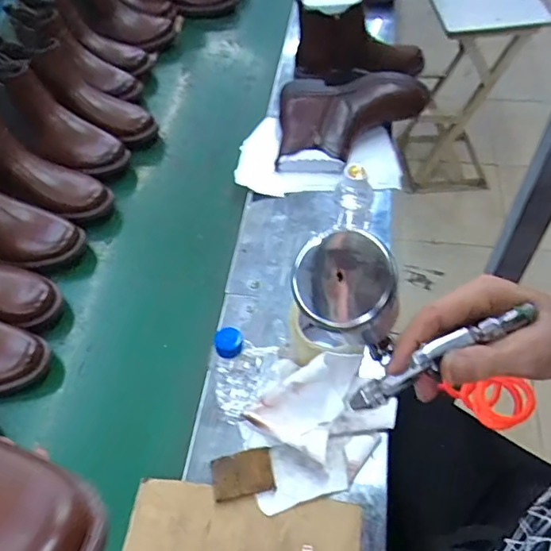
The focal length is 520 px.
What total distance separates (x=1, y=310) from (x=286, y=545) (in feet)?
1.64

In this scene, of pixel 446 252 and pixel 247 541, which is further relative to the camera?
pixel 446 252

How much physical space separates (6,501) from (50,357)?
17.78 inches

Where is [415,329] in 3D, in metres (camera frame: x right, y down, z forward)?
(0.089, 0.035, 0.330)

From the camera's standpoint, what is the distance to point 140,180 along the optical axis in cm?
97.4

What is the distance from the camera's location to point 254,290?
0.75m

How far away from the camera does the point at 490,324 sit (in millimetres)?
317

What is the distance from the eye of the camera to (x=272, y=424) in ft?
1.97

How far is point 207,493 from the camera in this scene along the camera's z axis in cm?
58.4

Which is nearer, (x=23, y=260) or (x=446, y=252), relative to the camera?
(x=23, y=260)

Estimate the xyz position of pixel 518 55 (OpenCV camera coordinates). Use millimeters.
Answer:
(730, -663, 1561)

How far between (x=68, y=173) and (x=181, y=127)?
284mm

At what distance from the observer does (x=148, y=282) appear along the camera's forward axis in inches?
31.85

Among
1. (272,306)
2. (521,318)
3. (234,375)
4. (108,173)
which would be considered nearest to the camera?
(521,318)

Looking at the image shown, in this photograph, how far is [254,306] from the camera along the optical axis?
736mm

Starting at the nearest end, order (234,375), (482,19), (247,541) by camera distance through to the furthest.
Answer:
(247,541) < (234,375) < (482,19)

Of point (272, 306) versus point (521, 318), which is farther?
point (272, 306)

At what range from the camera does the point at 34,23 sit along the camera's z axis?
1.03 metres

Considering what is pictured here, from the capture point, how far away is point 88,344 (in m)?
0.75

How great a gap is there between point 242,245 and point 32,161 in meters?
0.38

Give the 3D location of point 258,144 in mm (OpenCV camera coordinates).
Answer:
(-31, -235, 932)

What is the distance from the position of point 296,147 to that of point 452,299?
0.61 meters

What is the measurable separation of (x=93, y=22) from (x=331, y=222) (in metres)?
0.85
